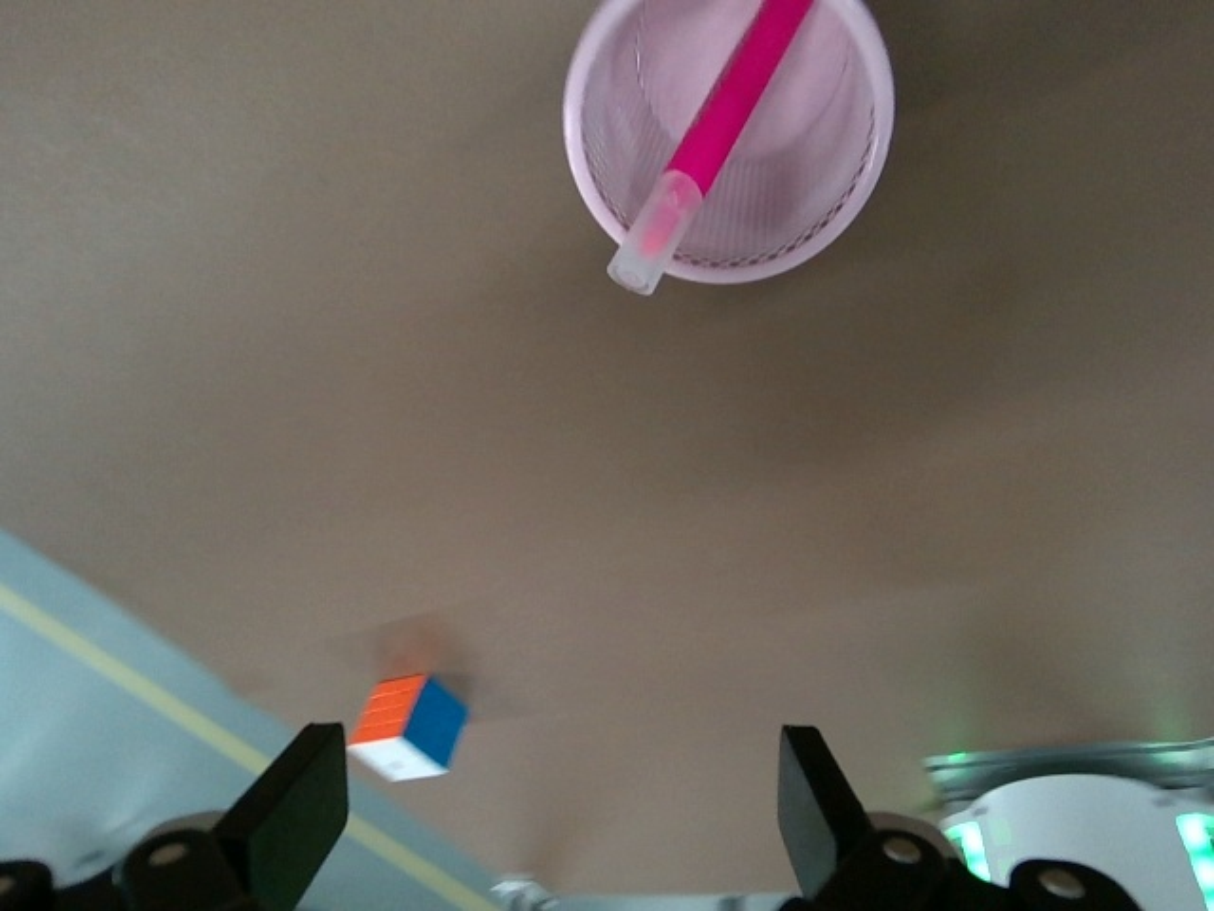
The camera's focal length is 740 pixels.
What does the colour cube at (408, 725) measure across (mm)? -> 88 millimetres
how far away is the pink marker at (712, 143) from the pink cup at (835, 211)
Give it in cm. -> 4.4 centimetres
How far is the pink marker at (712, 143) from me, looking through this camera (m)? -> 0.227 metres
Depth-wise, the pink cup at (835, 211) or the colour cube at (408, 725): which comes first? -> The pink cup
